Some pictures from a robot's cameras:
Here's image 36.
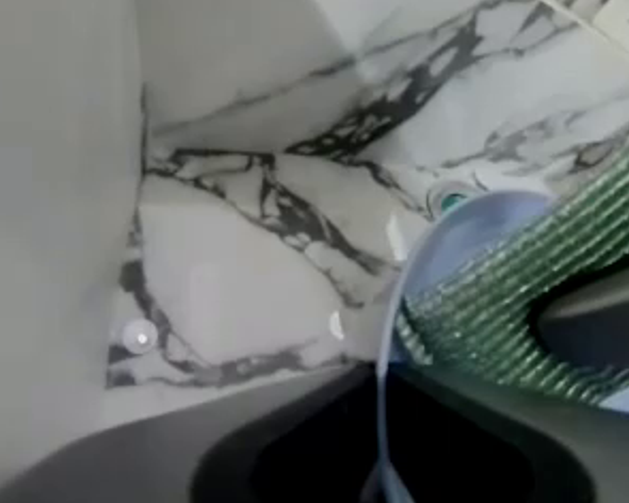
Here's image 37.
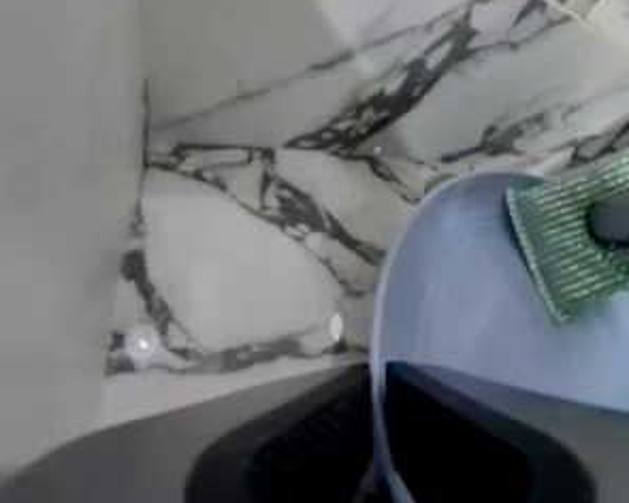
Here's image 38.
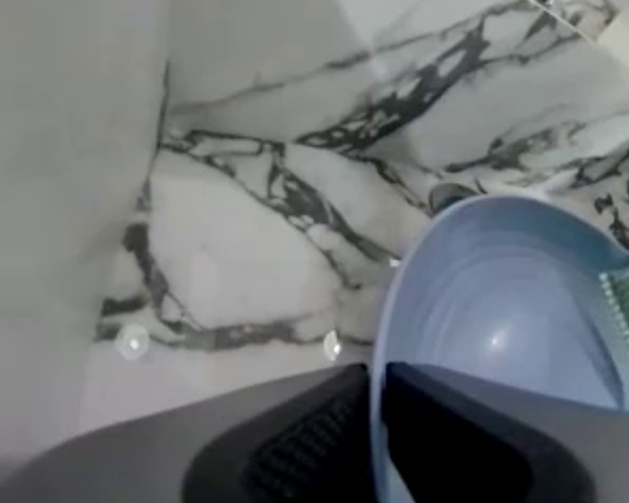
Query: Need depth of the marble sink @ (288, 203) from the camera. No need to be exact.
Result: 17 centimeters
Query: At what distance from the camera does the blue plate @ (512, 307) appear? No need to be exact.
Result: 15 centimeters
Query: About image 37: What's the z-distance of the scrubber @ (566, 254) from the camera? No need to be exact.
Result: 15 centimeters
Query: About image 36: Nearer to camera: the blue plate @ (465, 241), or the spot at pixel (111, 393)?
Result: the spot at pixel (111, 393)
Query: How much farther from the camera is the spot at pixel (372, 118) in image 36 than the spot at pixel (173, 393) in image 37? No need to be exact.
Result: 6 centimeters
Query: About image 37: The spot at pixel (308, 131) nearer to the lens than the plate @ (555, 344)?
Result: no
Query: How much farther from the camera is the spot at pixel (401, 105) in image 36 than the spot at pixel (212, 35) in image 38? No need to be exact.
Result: 3 centimeters
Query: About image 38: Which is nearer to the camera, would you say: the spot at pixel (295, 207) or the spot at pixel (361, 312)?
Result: the spot at pixel (361, 312)
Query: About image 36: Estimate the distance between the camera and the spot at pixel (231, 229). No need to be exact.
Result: 16 centimeters
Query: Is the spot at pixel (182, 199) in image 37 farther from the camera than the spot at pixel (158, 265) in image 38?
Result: yes
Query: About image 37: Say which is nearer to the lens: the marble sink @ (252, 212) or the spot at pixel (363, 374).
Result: the spot at pixel (363, 374)
